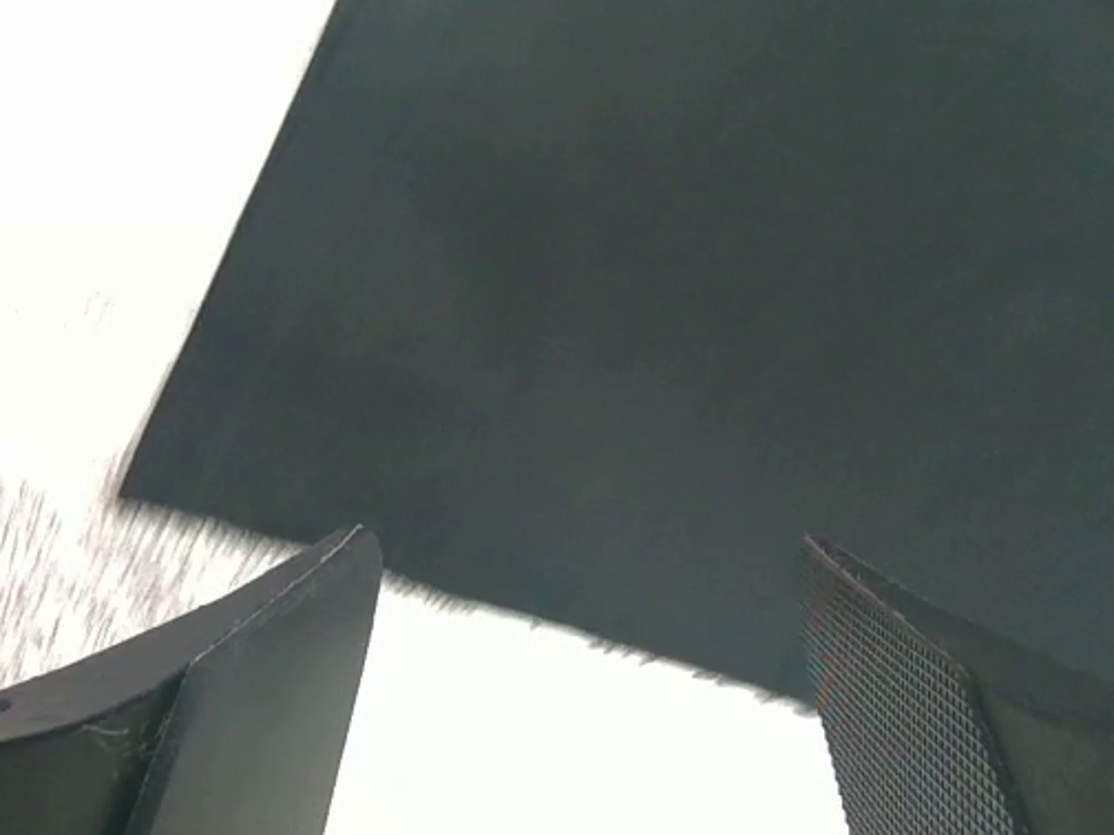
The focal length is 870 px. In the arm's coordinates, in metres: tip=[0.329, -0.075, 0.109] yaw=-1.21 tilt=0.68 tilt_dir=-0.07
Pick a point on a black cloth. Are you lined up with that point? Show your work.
Black cloth: pixel (675, 244)
Going straight down, the gripper lands at: (467, 425)
Gap right in the picture ≈ 0.060 m
Gap up in the picture ≈ 0.048 m
Picture right, in the arm's axes = (cos(yaw), sin(yaw)) = (cos(-1.21), sin(-1.21)) = (0.353, -0.936)
Picture up, in the arm's axes = (-sin(yaw), cos(yaw)) = (0.936, 0.353)
Move = gap right × picture right + gap up × picture up = 0.060 × (0.353, -0.936) + 0.048 × (0.936, 0.353) = (0.066, -0.039) m
Target = tip + move = (0.329, -0.075) + (0.066, -0.039) = (0.395, -0.114) m
Length of the move = √(0.066² + (-0.039)²) = 0.077 m
Lined up (within 0.02 m)? 0.077 ≥ 0.02, so no
